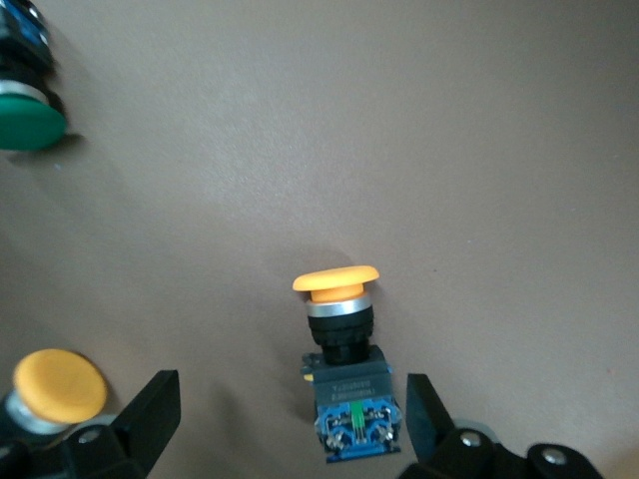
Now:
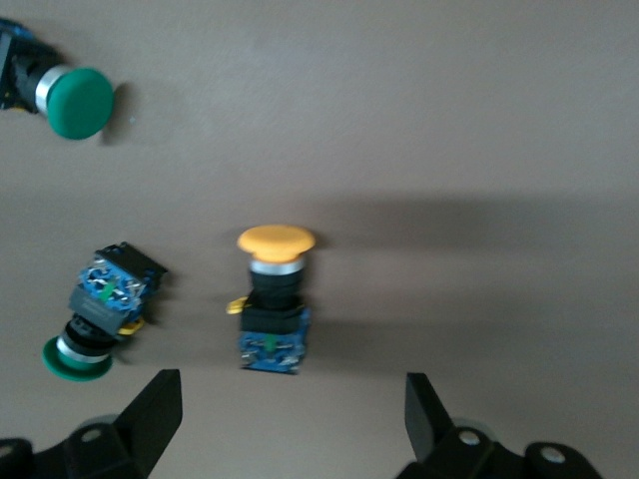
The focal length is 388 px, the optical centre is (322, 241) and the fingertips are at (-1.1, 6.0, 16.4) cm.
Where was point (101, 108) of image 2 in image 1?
[36, 138]
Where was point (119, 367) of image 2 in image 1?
out of view
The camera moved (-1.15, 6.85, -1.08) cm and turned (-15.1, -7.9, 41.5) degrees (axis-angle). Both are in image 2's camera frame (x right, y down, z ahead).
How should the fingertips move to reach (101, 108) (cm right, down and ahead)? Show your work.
Match in image 1: (36, 138)
Lens distortion: small
Without the rotation = (36, 138) rotated by (15.1, 7.9, -41.5) degrees = (70, 238)
Shift in y = 238 - 108 = 130 px
Pixels from centre = 238 - 241 = -3 px
Depth = (focal length * move down - pixels from centre * move ahead) / shift = (388 * 6.85 - (-3) * (-1.08)) / 130 = (2657.8 - 3.24) / 130 = 2654.56 / 130 = 20.4 cm
Right of the camera = (x - centre x) * depth / focal length = (101 - 322) * 20.4 / 388 = -11.6 cm
Down from the camera = (y - centre y) * depth / focal length = (108 - 241) * 20.4 / 388 = -7.0 cm
Offset = (right, down, depth) - fingertips = (-11.6, -7.0, 20.4) - (-1.1, 6.0, 16.4) = (-10.5, -13.0, 4.0) cm
Is that point where the fingertips would close? no
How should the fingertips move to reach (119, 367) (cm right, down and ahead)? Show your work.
Match in image 1: out of view, so can't triangulate
Depth: about 25.7 cm
Right of the camera: about -13.6 cm
Down from the camera: about 8.5 cm
Offset = (right, down, depth) - fingertips = (-13.6, 8.5, 25.7) - (-1.1, 6.0, 16.4) = (-12.5, 2.5, 9.3) cm
Is that point where the fingertips would close? no
